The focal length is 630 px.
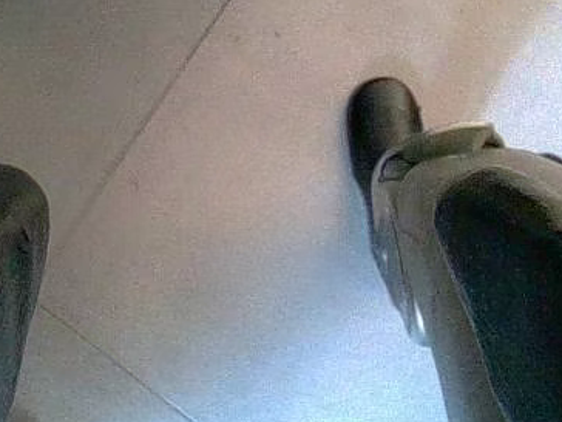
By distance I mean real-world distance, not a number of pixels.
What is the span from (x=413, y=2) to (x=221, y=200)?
0.886 ft

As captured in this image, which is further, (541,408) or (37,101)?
(37,101)

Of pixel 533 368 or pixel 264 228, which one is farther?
pixel 264 228

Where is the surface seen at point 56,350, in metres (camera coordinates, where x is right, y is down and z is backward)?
(-0.259, 0.160, -0.718)

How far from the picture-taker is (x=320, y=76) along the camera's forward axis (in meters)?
0.628

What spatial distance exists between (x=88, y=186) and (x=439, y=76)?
379 mm

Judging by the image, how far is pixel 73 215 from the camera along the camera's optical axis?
2.244 ft

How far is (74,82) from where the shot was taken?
65.4cm

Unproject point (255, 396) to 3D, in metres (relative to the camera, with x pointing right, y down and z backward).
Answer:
(-0.030, 0.202, -0.712)

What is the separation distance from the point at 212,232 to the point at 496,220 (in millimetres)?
585

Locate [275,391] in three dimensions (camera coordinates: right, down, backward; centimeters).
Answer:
(-0.8, 19.4, -70.4)

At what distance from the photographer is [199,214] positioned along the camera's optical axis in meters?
0.668

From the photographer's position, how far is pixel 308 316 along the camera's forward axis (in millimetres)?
677

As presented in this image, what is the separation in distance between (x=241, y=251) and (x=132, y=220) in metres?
0.124

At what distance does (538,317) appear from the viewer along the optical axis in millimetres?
83

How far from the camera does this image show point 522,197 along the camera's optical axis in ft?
0.309

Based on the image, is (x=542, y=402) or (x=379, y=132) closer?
(x=542, y=402)

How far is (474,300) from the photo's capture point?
0.099m

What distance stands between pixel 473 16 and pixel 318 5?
14.3 cm

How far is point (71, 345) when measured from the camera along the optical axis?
0.715 metres

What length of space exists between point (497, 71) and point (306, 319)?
308 millimetres
